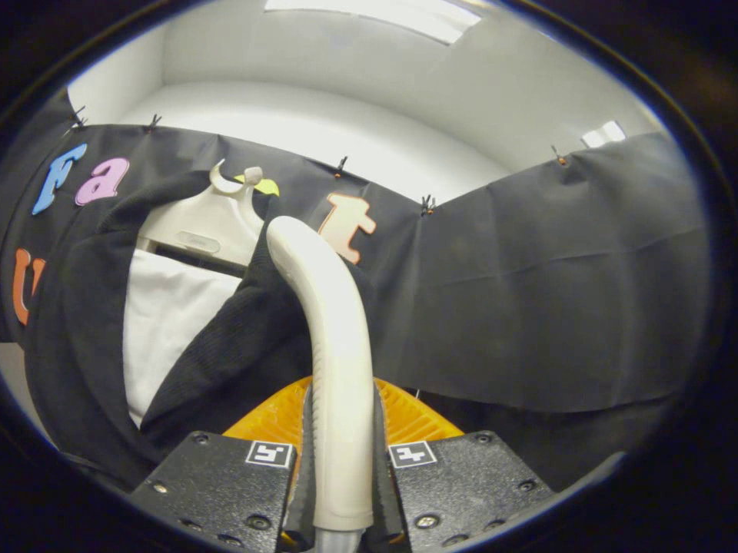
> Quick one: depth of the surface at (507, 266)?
The range from the camera to the surface at (507, 266) is 53.8 centimetres.
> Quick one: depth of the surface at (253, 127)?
The range from the camera to the surface at (253, 127) is 75.0 centimetres.
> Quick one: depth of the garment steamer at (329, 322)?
The range from the camera to the garment steamer at (329, 322) is 11.3 centimetres.
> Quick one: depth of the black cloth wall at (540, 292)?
The range from the camera to the black cloth wall at (540, 292) is 44.2 centimetres.
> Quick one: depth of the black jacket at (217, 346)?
The range from the camera to the black jacket at (217, 346) is 14.6 centimetres.
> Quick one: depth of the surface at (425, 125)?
The range from the camera to the surface at (425, 125) is 132.7 centimetres.
